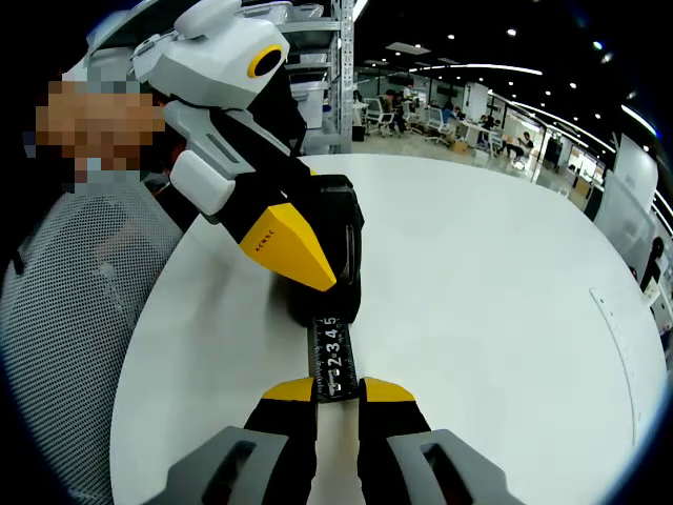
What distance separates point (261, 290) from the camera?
0.178 meters

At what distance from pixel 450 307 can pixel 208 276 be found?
220 millimetres

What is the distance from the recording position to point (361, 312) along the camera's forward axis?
0.536ft

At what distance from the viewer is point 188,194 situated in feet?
0.277

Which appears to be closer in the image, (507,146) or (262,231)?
(262,231)

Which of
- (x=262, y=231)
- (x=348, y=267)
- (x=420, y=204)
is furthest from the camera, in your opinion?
(x=420, y=204)

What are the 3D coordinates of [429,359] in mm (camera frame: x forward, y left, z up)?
(135, -62, -62)

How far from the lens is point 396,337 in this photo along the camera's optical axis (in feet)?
0.488

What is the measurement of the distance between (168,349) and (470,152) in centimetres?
466.8

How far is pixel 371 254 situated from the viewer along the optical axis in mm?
211

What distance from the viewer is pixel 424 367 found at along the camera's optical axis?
131mm

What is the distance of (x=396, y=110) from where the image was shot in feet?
11.769

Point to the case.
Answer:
[327,247]

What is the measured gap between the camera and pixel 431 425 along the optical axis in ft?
0.336

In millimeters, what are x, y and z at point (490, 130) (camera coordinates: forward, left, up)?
(3034, -3023, 2745)

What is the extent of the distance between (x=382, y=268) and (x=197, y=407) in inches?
7.30

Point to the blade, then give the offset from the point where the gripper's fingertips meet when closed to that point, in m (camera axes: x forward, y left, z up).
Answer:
(333, 359), offset (-0.006, 0.007, 0.010)

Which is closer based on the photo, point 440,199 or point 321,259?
point 321,259
